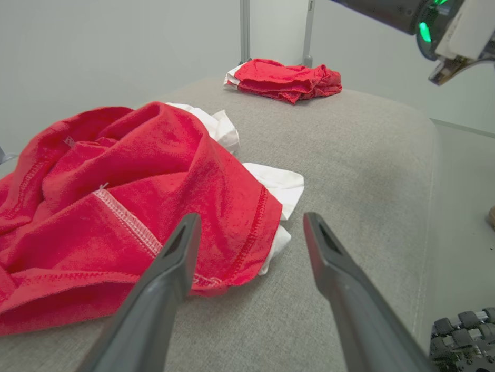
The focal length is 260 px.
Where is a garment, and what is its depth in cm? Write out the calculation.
Pixel: (289, 83)
Opposite edges: (281, 100), (284, 66)
Size in pixels = √((284 − 281)² + (100 − 66)²) = 34 px
Physical size ≈ 6.0 cm
Distance = focal length × physical size ÷ size in pixels = 260 × 6.0 ÷ 34 = 45.9 cm
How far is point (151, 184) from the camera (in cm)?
16.8
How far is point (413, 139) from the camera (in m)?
0.39
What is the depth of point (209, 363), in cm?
15.1
